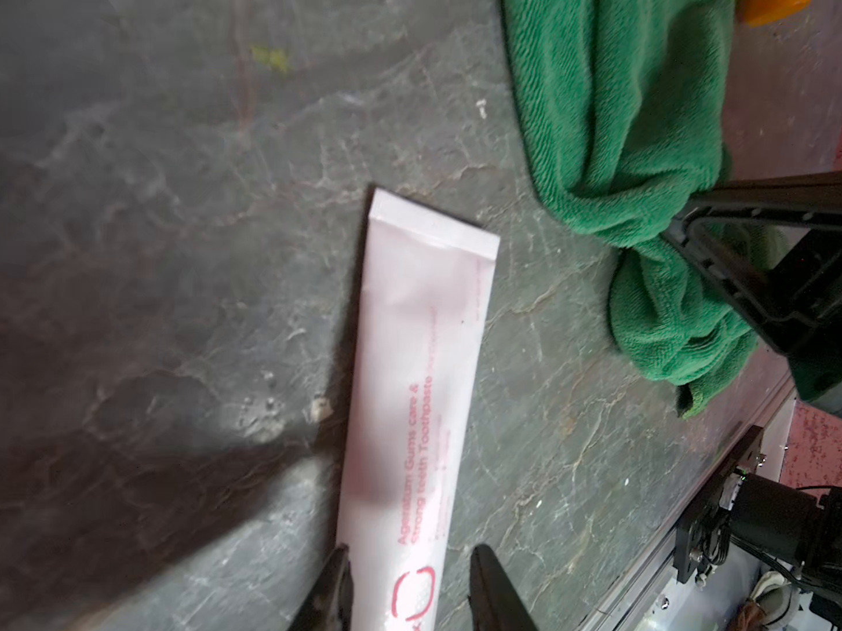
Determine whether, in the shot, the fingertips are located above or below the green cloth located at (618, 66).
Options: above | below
below
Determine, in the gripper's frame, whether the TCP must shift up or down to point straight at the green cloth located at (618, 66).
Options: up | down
up
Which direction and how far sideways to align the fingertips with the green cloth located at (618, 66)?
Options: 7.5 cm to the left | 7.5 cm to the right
7.5 cm to the right
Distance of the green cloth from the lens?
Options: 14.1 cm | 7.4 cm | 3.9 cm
14.1 cm
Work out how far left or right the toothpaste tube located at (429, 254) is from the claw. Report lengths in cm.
0.5 cm to the right
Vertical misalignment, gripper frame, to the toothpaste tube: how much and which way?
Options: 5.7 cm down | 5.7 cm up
5.7 cm up
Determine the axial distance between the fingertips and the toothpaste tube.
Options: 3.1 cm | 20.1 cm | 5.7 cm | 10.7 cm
5.7 cm
